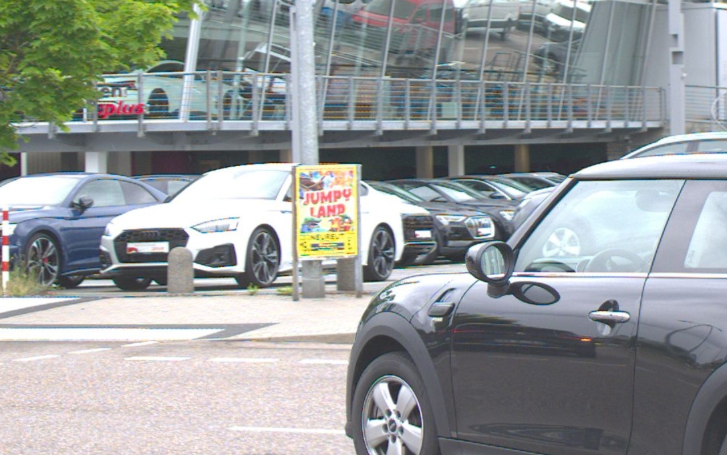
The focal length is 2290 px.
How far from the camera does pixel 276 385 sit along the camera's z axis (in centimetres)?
1489

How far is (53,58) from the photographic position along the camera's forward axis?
72.5 ft

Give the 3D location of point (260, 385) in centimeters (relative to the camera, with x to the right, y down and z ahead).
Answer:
(-66, 102, 1488)

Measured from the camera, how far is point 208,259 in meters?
22.4

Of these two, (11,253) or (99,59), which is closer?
(99,59)

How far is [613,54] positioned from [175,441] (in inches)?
2106

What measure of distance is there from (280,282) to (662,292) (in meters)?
16.6

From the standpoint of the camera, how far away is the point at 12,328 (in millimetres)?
19832

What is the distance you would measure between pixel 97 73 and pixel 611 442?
1448 cm

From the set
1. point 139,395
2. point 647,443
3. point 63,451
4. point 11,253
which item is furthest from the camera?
point 11,253

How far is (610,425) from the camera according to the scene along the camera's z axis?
831cm

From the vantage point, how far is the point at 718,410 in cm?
774

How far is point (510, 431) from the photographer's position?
8912 mm

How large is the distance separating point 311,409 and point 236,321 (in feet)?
21.3

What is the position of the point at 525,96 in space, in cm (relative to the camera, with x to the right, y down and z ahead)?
(374, -299, 5283)

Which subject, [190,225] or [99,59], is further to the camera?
[190,225]

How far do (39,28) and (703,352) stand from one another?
1532 centimetres

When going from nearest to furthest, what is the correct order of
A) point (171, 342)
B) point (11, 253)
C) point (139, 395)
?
point (139, 395)
point (171, 342)
point (11, 253)

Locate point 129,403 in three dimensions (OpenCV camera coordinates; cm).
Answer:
(-141, 105, 1378)

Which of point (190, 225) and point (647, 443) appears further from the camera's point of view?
point (190, 225)

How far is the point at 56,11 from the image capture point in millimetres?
21789

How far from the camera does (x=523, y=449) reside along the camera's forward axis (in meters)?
8.76

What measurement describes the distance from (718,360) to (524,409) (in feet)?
4.22
